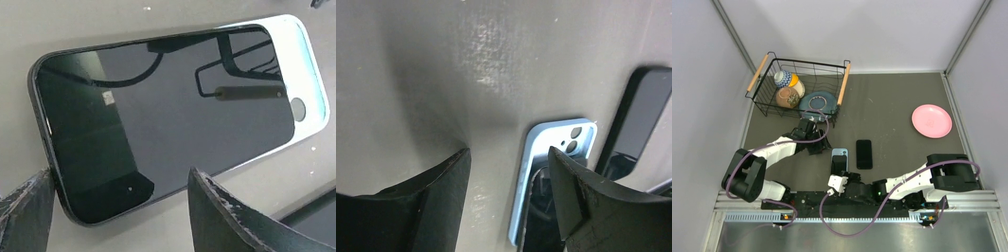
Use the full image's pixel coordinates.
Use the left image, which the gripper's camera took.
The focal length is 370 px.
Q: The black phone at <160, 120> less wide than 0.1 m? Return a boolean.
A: True
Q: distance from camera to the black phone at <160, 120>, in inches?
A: ~7.4 in.
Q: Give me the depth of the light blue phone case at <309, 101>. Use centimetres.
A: ~24.4 cm.
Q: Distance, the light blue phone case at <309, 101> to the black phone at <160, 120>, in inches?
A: ~4.6 in.
